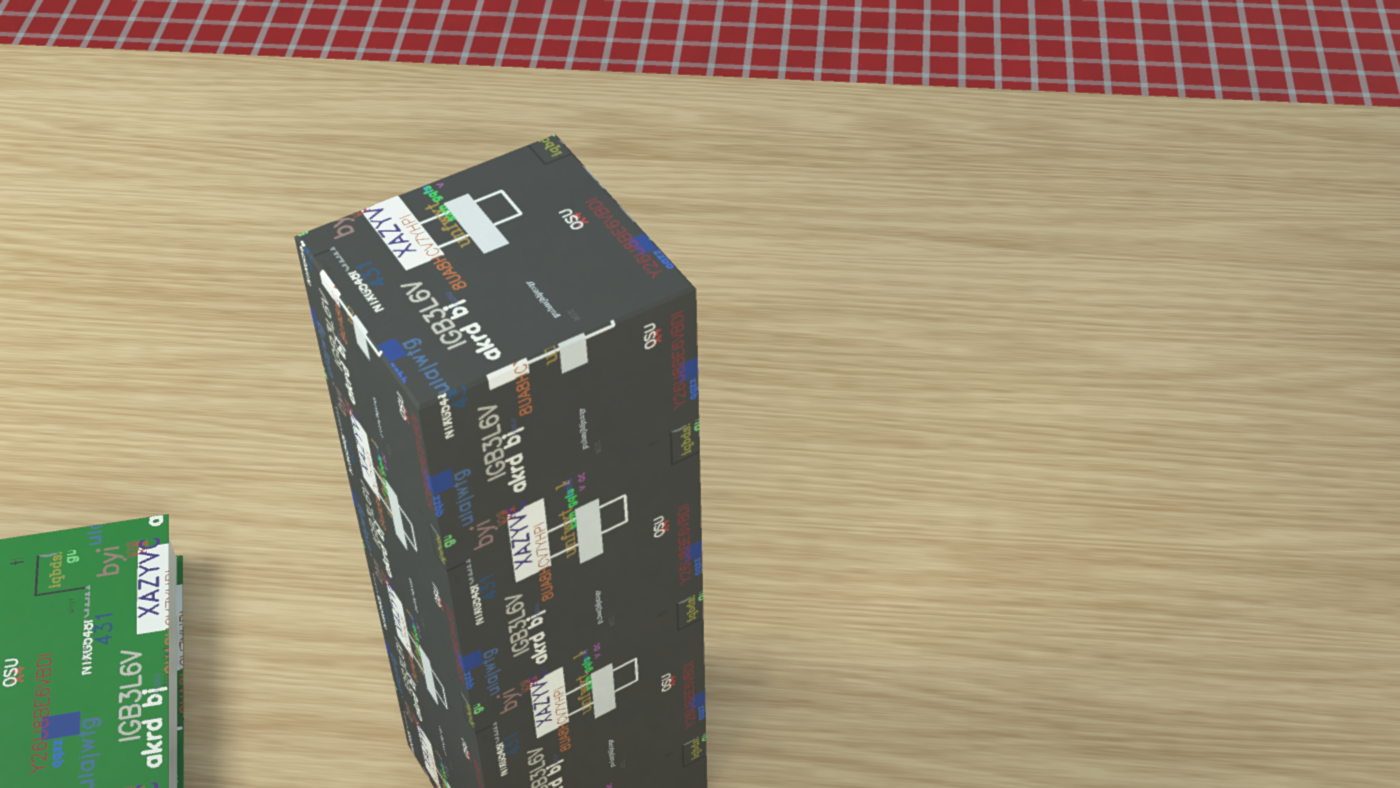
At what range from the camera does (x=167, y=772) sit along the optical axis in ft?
1.961

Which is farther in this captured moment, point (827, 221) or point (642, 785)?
point (827, 221)

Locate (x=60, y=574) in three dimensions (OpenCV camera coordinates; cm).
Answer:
(-21.7, 6.1, 65.2)

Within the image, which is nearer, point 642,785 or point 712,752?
point 642,785

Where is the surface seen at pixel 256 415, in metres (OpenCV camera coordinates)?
(-0.169, 0.008, 0.734)

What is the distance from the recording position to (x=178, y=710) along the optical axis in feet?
2.102

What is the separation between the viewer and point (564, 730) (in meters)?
0.545

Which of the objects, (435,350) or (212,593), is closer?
(435,350)

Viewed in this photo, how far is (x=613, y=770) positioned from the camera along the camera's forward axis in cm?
57.3

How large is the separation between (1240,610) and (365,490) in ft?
1.037

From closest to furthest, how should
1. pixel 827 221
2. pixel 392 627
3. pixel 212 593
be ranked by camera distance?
pixel 392 627, pixel 212 593, pixel 827 221

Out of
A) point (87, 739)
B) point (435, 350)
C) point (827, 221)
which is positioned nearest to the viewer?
point (435, 350)

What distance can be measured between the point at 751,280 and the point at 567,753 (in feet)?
0.917

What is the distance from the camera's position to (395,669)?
1.944 feet

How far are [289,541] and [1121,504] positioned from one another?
0.300 metres

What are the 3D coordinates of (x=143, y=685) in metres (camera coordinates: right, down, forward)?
(-0.179, 0.094, 0.620)

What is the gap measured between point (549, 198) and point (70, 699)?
0.261m

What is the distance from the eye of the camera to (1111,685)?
2.111ft

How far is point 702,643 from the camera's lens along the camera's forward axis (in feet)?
1.823

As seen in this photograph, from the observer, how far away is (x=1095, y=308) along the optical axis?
768mm

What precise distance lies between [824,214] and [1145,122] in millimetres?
156

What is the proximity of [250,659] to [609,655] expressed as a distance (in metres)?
0.178

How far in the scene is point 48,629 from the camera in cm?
63.6
